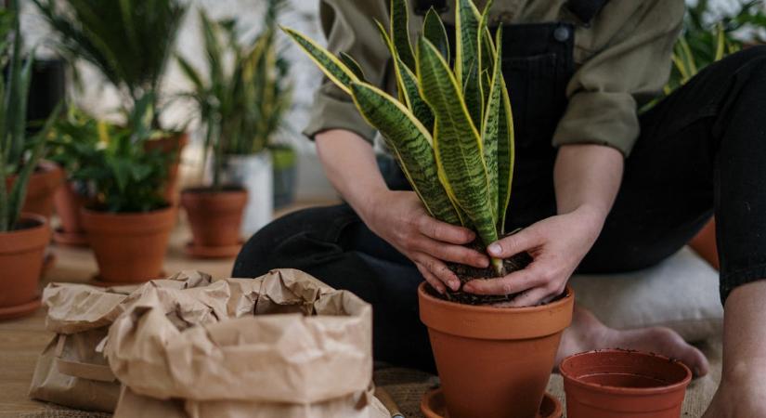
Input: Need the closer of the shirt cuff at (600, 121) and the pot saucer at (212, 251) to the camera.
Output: the shirt cuff
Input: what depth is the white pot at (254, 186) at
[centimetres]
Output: 304.4 cm
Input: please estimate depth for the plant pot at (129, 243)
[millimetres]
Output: 2471 mm
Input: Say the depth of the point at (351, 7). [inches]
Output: 78.3 in
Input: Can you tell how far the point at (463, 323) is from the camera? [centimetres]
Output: 170.4 cm
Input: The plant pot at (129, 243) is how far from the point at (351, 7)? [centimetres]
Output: 71.6 cm
